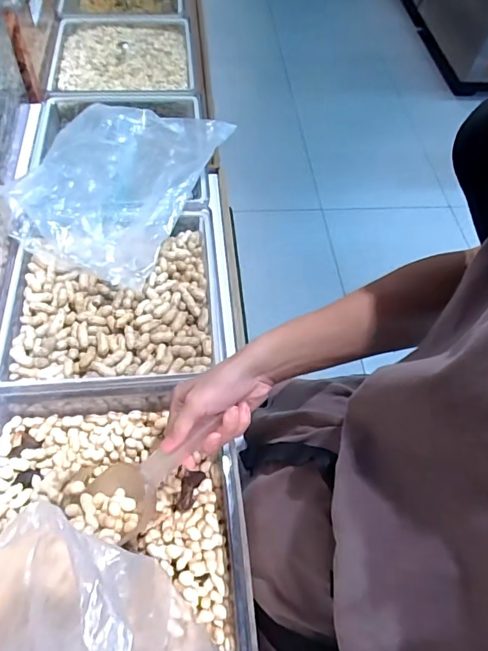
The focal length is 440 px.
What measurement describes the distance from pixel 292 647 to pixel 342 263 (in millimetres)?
1962

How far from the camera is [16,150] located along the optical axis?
2.337 ft

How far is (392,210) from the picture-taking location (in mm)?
2110

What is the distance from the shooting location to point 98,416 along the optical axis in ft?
1.84

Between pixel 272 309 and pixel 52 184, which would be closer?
pixel 52 184

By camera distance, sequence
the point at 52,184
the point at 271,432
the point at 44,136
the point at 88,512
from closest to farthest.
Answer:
the point at 88,512 → the point at 271,432 → the point at 52,184 → the point at 44,136

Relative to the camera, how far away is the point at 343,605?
10.53 inches

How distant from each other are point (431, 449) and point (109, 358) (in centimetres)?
42.3

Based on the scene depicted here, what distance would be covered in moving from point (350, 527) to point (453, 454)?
0.09 metres

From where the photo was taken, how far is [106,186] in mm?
661

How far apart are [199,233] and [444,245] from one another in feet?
6.19

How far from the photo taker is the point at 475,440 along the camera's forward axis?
22.6 centimetres

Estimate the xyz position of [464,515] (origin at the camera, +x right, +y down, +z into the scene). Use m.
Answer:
(0.109, 0.094, 0.228)

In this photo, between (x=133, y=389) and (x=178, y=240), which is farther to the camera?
(x=178, y=240)

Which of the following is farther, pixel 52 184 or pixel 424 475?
pixel 52 184

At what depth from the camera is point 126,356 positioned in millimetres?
575

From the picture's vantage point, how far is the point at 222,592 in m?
0.46

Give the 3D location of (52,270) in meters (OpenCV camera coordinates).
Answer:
(-0.284, -0.082, 0.627)

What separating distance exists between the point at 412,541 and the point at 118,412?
15.85 inches

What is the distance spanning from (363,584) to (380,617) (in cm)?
2.0

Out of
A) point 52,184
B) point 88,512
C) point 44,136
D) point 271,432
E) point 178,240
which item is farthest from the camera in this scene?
point 44,136

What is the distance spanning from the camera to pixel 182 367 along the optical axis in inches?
22.69

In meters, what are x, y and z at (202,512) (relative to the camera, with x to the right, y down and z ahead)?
(-0.049, 0.214, 0.508)
